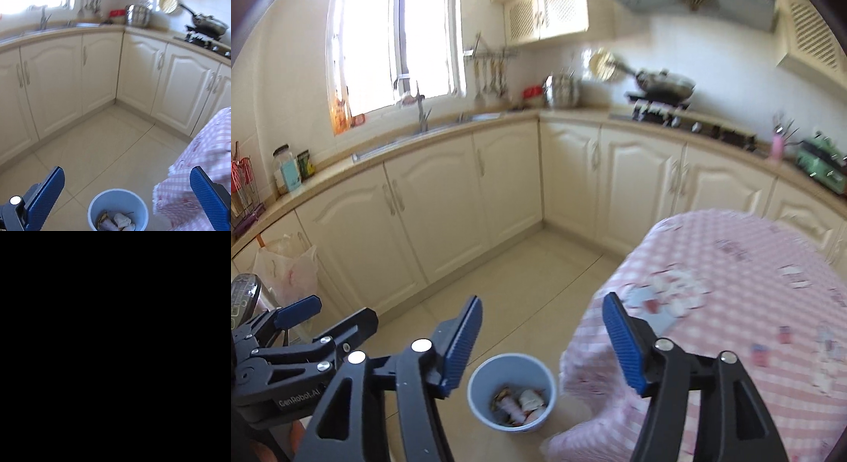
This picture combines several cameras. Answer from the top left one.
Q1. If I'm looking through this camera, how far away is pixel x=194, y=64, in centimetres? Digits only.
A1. 95.4

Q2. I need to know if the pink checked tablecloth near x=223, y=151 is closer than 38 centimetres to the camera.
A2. yes

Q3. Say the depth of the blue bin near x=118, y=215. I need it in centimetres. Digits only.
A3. 71.5

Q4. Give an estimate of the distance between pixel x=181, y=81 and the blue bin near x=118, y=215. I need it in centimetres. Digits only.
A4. 98.9

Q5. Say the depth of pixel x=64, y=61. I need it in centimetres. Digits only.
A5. 93.1

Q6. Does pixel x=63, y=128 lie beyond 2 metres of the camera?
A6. no

